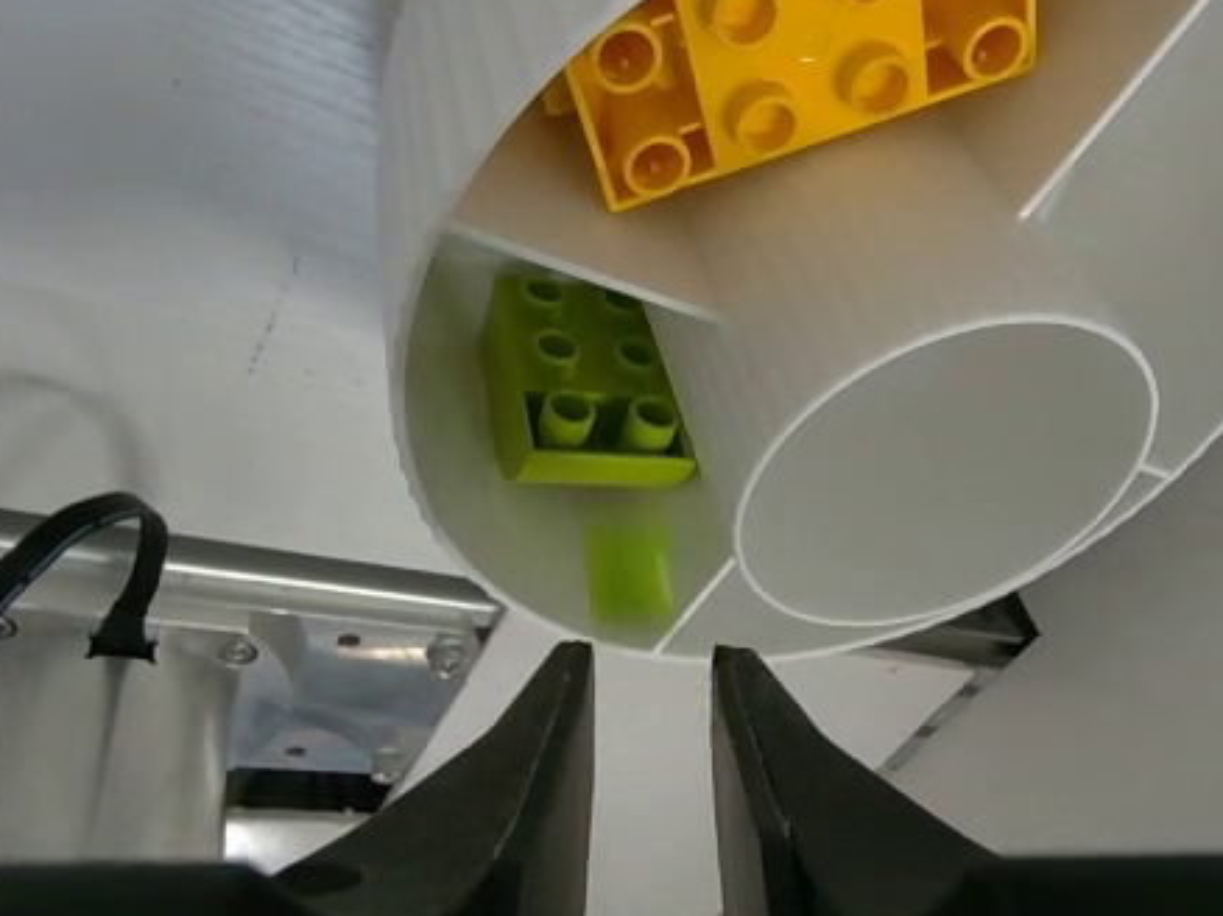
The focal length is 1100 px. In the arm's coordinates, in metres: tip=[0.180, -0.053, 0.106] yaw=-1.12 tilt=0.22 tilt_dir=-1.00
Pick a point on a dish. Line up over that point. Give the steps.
Dish: pixel (428, 118)
Spot straight below the gripper: (520, 163)
Error right in the image ≈ -0.017 m
Error up in the image ≈ 0.052 m
Image right, in the arm's axes = (cos(yaw), sin(yaw)) = (cos(-1.12), sin(-1.12)) = (0.436, -0.900)
Image up, in the arm's axes = (-sin(yaw), cos(yaw)) = (0.900, 0.436)
Move = error right × image right + error up × image up = -0.017 × (0.436, -0.900) + 0.052 × (0.900, 0.436) = (0.039, 0.038) m
Goal = tip + move = (0.180, -0.053) + (0.039, 0.038) = (0.219, -0.015) m
Distance to move = √(0.039² + 0.038²) = 0.054 m
Already lined up (within 0.02 m)? 0.054 ≥ 0.02, so no
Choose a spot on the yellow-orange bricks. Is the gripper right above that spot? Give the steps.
Yellow-orange bricks: pixel (802, 23)
Spot straight below the gripper: (520, 163)
Error right in the image ≈ 0.032 m
Error up in the image ≈ 0.061 m
Image right, in the arm's axes = (cos(yaw), sin(yaw)) = (cos(-1.12), sin(-1.12)) = (0.436, -0.900)
Image up, in the arm's axes = (-sin(yaw), cos(yaw)) = (0.900, 0.436)
Move = error right × image right + error up × image up = 0.032 × (0.436, -0.900) + 0.061 × (0.900, 0.436) = (0.069, -0.002) m
Goal = tip + move = (0.180, -0.053) + (0.069, -0.002) = (0.249, -0.055) m
Distance to move = √(0.069² + (-0.002)²) = 0.069 m
Lined up (within 0.02 m)? 0.069 ≥ 0.02, so no
